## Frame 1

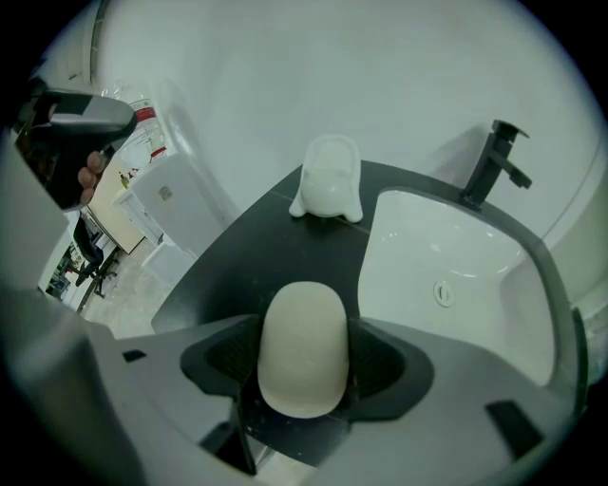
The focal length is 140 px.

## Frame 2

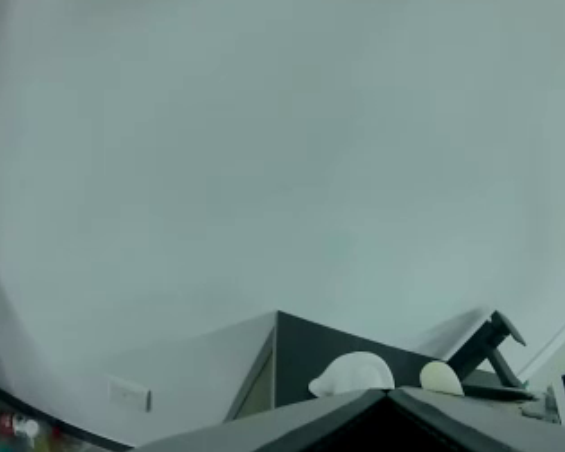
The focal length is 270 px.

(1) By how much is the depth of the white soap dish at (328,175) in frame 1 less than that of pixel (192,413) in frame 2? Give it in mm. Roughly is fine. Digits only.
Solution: 384
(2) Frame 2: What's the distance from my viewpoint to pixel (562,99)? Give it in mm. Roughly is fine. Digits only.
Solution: 266
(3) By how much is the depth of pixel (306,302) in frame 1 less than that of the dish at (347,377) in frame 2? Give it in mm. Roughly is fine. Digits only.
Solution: 184
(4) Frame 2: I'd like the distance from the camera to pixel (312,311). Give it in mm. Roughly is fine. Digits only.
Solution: 433
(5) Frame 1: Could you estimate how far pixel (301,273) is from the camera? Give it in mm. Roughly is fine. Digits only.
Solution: 139
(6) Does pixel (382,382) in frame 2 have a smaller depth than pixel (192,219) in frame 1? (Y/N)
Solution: Y
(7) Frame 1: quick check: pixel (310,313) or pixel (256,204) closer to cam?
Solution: pixel (310,313)
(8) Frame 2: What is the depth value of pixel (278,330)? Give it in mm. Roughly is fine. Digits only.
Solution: 393
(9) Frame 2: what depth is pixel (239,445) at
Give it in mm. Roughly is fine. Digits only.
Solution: 66
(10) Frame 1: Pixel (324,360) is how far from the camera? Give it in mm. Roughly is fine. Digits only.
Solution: 73
